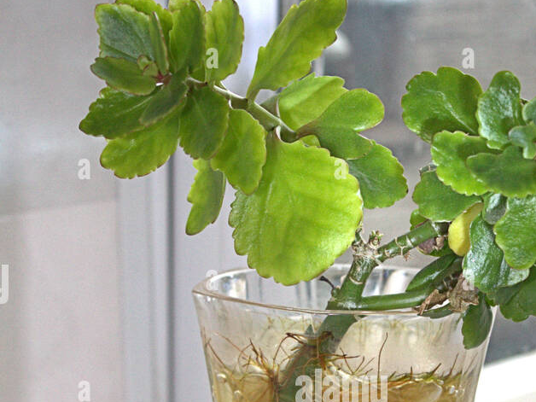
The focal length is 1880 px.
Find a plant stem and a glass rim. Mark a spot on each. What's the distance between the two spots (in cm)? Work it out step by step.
Plant stem: pixel (346, 315), depth ≈ 50.3 cm
Glass rim: pixel (307, 309), depth ≈ 50.3 cm
Difference in the image plane ≈ 1.1 cm
Depth difference = 50.3 − 50.3 = 0.0 cm
Total distance = √(difference in the image plane² + depth difference²) = √(1.1² + 0.0²) = 1.1 cm
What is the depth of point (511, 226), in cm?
47.0
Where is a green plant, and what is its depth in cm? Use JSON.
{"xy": [346, 171], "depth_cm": 48.3}
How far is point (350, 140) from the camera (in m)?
0.500
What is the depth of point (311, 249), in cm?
47.8
